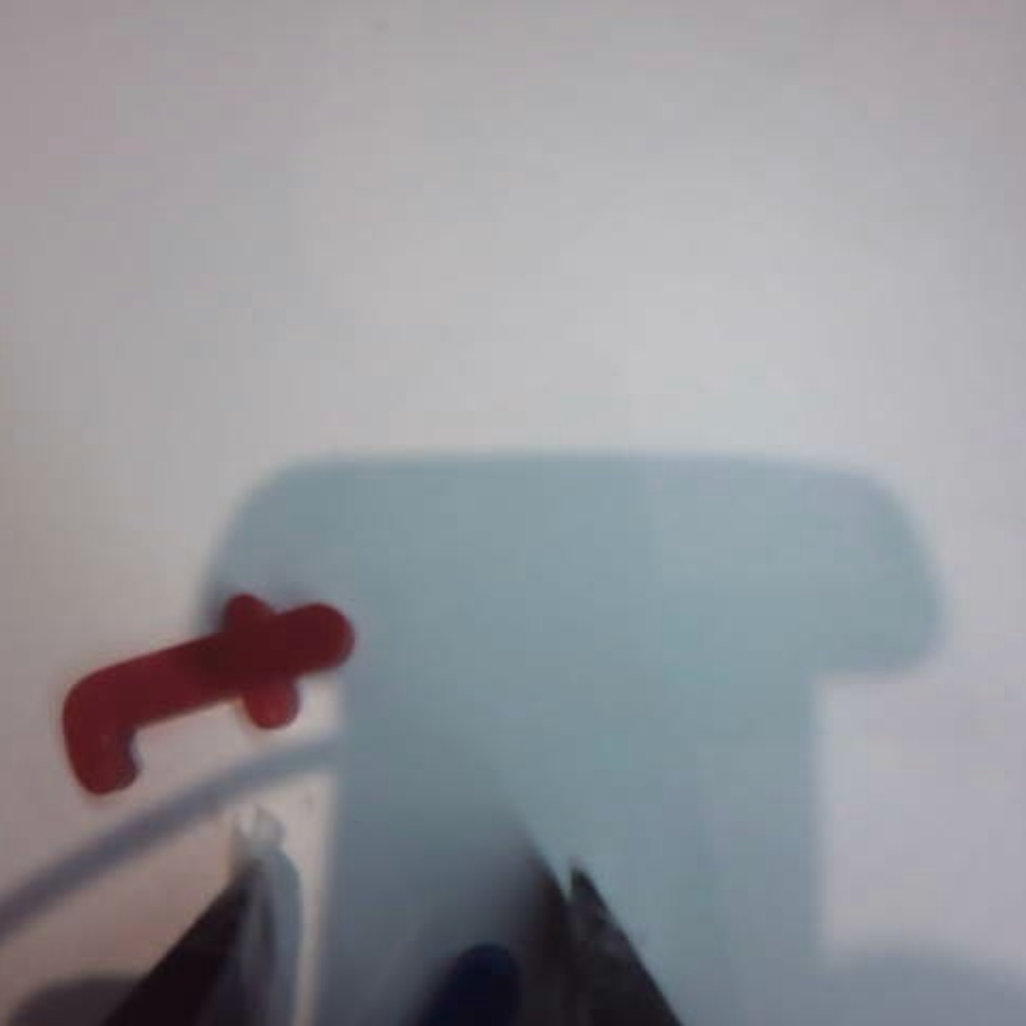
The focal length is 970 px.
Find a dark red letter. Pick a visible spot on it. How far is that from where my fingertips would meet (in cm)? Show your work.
Where the fingertips would meet: at (413, 888), depth ≈ 9.6 cm
Dark red letter: at (204, 685), depth ≈ 10.5 cm
Forward = object depth − fingertip depth = 10.5 − 9.6 = 0.9 cm
Right of the fingertips ≈ -2.3 cm
Down from the fingertips ≈ -1.8 cm
Straight-line distance = √(forward² + right² + down²) = √(0.9² + (-2.3)² + (-1.8)²) = 3.1 cm
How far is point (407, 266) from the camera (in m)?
0.12
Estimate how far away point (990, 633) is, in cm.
11.2
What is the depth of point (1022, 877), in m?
0.11
